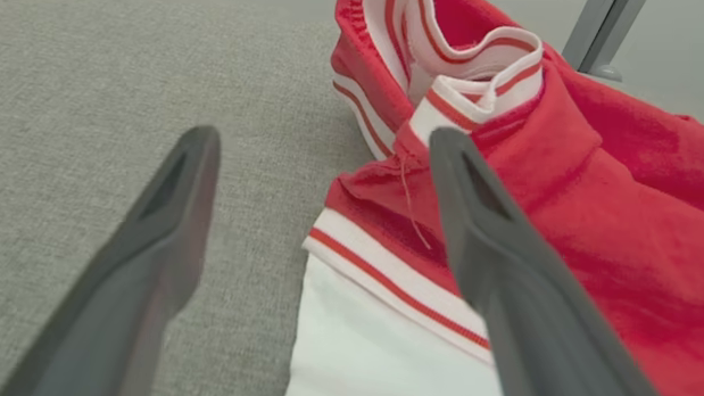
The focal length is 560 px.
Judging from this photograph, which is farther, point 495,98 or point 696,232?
point 696,232

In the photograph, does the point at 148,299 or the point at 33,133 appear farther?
the point at 33,133

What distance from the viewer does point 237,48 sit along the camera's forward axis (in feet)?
1.023

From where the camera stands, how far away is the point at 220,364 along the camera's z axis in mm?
177

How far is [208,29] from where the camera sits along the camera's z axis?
32.5 cm

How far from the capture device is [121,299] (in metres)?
0.072

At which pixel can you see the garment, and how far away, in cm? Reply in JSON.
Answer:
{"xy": [697, 257], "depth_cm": 19.5}

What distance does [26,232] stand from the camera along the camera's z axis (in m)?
0.196

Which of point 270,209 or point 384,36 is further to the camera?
point 270,209

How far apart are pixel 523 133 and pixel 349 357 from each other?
0.091 meters

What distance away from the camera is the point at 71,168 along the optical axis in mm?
219

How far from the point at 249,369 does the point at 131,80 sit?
0.535 feet

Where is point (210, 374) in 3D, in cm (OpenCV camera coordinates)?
(-4.2, 5.2, 17.4)

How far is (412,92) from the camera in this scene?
0.203m

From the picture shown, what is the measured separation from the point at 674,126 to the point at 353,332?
0.151 metres

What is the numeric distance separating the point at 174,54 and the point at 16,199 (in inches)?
4.86

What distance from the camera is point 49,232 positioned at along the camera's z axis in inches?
7.77

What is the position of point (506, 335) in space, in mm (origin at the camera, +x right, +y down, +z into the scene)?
(19, 17, 73)
